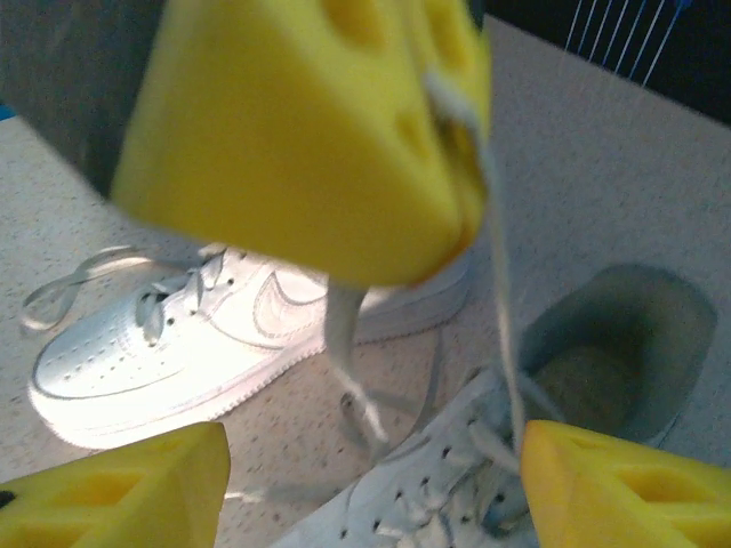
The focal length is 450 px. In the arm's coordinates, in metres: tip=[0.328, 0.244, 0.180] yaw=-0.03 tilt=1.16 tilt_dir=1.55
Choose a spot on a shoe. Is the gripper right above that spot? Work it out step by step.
Shoe: pixel (168, 359)
Going straight down, the gripper lands at: (373, 444)
Offset right in the picture ≈ -0.111 m
Offset up in the picture ≈ 0.086 m
Picture right, in the arm's axes = (cos(yaw), sin(yaw)) = (cos(-0.03), sin(-0.03)) = (1.000, -0.030)
Picture up, in the arm's axes = (-sin(yaw), cos(yaw)) = (0.030, 1.000)
Move = offset right · picture right + offset up · picture up = -0.111 · (1.000, -0.030) + 0.086 · (0.030, 1.000) = (-0.108, 0.089) m
Target = tip + move = (0.328, 0.244) + (-0.108, 0.089) = (0.220, 0.333) m
Length of the move = √((-0.108)² + 0.089²) = 0.140 m
Lined up (within 0.02 m)? 0.140 ≥ 0.02, so no
